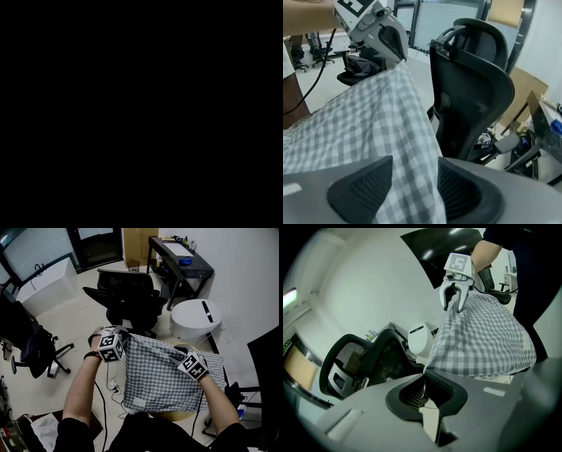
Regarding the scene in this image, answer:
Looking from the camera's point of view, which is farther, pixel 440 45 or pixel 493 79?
pixel 440 45

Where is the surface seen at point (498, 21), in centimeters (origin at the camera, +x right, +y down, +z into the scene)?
(143.2, -162.4, 146.9)

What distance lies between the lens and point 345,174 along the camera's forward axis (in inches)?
2.53

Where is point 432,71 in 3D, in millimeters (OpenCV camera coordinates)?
(62, -242, 650)

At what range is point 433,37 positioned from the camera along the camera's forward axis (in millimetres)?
2384

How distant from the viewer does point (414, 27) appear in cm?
253.9

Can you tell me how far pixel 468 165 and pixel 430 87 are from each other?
6.945 feet

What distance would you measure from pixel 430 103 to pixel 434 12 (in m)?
2.187

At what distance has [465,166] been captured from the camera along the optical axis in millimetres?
85

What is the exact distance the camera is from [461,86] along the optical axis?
43.1 centimetres

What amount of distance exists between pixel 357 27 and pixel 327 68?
318.9 centimetres

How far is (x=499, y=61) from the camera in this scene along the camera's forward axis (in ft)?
0.988

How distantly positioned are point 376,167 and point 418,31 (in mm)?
3285

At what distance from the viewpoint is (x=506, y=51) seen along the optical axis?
0.277 metres

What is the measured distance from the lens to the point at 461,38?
0.353 metres

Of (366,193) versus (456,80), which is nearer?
(366,193)

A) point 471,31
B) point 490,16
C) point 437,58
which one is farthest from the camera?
point 490,16

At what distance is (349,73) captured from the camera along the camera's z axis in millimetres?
1118

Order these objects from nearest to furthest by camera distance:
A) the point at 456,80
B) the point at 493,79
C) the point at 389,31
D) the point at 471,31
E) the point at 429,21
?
the point at 389,31 < the point at 493,79 < the point at 471,31 < the point at 456,80 < the point at 429,21

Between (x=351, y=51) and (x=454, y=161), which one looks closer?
(x=454, y=161)

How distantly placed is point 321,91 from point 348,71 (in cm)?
100.9

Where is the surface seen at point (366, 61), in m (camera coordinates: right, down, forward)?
(-0.676, -0.607, 1.159)

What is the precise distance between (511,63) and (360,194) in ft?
8.287
